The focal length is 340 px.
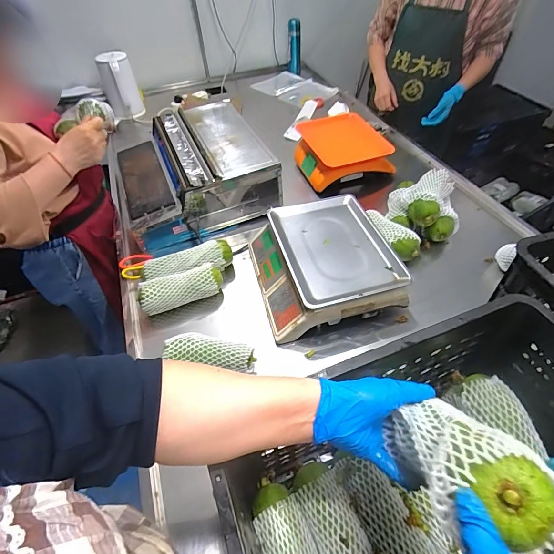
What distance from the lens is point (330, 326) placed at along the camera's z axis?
0.770 metres

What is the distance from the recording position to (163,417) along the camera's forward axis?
32.0 cm

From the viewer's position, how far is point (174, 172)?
1.048 metres

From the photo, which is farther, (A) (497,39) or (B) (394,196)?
(A) (497,39)

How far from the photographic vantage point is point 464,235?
3.675 ft

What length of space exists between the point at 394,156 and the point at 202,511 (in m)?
1.372

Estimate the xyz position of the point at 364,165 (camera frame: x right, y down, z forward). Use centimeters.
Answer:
(27.7, -35.2, 109.0)

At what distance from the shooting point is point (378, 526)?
49.1 cm

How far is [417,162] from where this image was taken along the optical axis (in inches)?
51.57

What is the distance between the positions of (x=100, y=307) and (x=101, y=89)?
3.565ft

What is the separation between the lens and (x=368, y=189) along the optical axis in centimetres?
120.7

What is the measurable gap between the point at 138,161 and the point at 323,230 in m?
0.673

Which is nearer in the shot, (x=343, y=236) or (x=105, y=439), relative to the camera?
(x=105, y=439)

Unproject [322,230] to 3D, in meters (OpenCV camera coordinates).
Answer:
(0.114, -0.119, 0.871)

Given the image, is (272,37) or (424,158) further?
(272,37)

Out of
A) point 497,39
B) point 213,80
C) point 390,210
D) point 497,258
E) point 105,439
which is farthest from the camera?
point 213,80

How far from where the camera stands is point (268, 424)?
343mm

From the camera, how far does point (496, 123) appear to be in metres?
1.798

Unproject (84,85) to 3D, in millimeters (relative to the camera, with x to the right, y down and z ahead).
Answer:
(-911, -909, 1633)

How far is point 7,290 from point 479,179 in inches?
108.15

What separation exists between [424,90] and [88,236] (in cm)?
129.9

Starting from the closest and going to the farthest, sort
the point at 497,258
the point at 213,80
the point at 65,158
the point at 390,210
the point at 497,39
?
the point at 65,158
the point at 497,258
the point at 390,210
the point at 497,39
the point at 213,80

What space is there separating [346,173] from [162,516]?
97.9 centimetres
